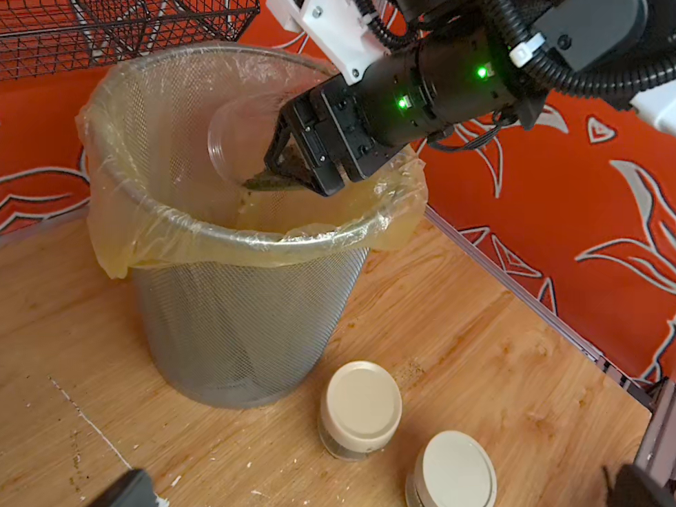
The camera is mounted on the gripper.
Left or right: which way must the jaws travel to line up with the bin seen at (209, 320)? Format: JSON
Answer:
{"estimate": "left"}
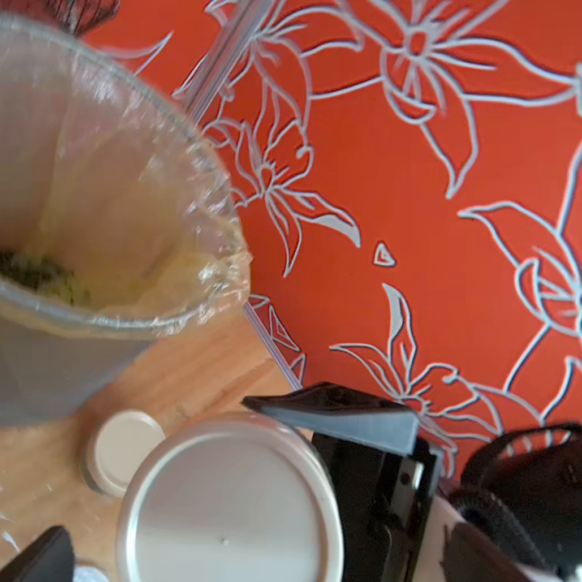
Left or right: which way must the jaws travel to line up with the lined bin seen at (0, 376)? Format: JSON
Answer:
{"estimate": "left"}
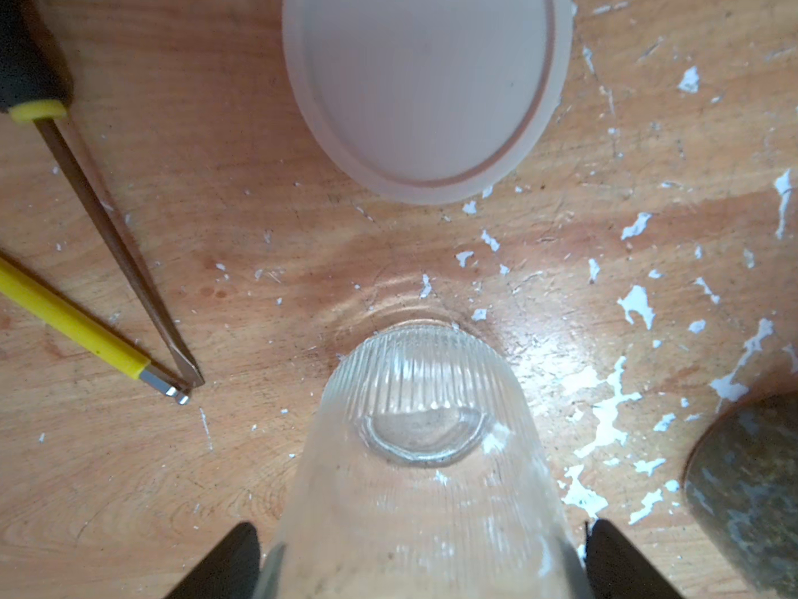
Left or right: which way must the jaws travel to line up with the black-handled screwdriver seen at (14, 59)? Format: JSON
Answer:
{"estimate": "left"}
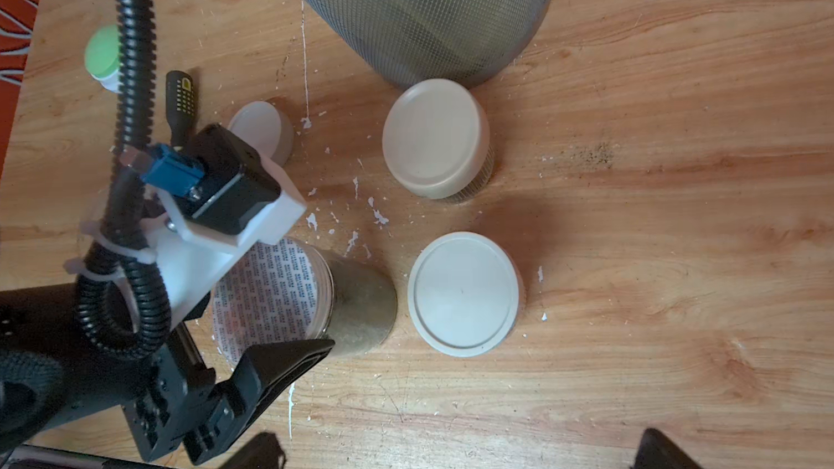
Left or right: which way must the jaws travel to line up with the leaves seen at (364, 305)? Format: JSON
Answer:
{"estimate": "left"}
